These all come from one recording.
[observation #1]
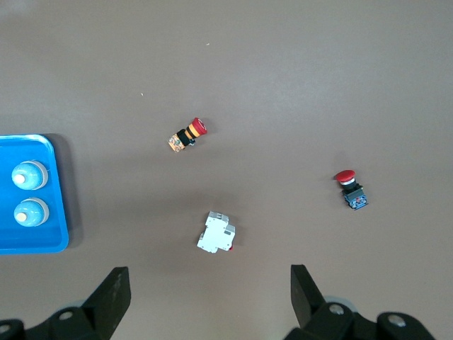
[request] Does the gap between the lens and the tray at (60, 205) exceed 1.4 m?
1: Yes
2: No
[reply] 2
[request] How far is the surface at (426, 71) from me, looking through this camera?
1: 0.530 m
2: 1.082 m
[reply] 1
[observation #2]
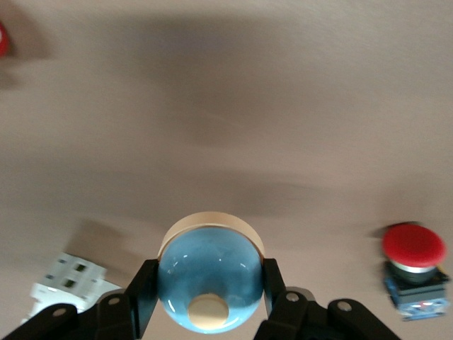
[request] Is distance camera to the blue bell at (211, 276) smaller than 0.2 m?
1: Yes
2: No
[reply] 1
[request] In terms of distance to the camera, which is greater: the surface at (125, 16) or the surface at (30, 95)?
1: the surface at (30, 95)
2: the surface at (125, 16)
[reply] 1
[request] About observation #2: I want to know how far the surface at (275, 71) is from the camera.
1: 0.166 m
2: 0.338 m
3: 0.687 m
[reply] 1
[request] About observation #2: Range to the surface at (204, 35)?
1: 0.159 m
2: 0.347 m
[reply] 1
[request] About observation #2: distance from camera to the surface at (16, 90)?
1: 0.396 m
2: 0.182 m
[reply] 2
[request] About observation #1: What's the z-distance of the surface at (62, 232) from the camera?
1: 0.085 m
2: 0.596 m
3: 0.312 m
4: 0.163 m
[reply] 2
